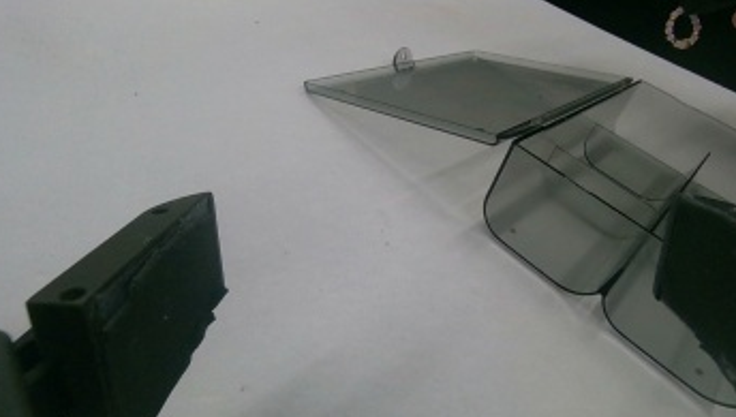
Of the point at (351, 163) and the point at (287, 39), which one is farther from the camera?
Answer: point at (287, 39)
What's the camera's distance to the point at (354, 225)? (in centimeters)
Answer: 19.1
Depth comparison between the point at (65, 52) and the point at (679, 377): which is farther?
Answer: point at (65, 52)
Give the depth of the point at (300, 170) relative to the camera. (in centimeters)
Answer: 21.0
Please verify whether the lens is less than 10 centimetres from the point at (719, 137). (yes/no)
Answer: No.
